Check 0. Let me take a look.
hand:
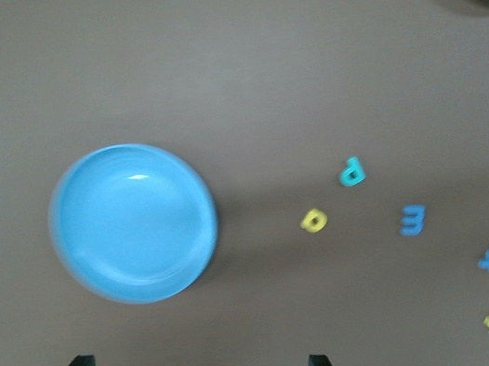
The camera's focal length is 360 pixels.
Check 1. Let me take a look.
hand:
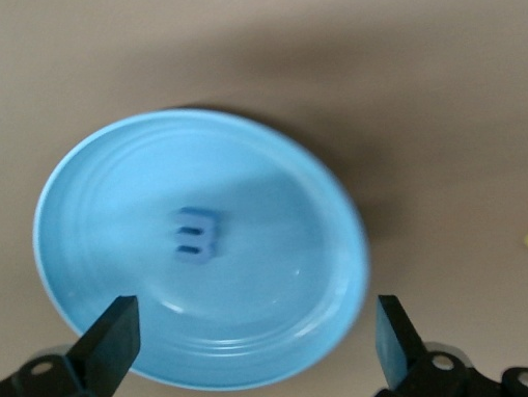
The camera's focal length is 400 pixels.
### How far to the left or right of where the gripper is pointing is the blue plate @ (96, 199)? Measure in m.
The side offset from the fingertips to the blue plate @ (96, 199) works out to 0.104 m to the left.

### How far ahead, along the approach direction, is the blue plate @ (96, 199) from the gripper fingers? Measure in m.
Along the tool axis, the blue plate @ (96, 199) sits beyond the tool tip by 0.080 m.

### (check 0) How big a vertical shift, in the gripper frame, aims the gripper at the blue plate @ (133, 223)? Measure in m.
Looking through the wrist camera, the vertical separation between the gripper's forward line and the blue plate @ (133, 223) is 0.041 m up.

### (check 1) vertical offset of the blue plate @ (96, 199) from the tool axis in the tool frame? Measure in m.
The end-effector-frame vertical offset from the gripper line to the blue plate @ (96, 199) comes out to 0.026 m up.

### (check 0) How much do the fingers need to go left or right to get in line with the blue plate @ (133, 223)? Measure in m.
Centering the tool tip on the blue plate @ (133, 223) calls for a sideways translation of 0.107 m to the left.

